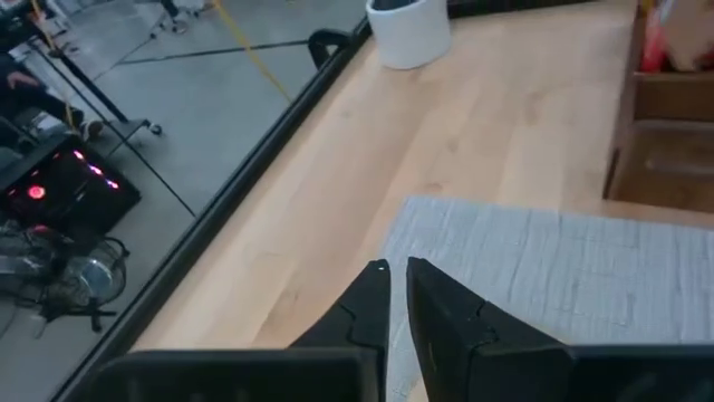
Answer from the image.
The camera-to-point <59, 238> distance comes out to 1493 mm.
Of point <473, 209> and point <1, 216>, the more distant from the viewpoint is point <1, 216>.
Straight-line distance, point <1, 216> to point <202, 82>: 1840 mm.
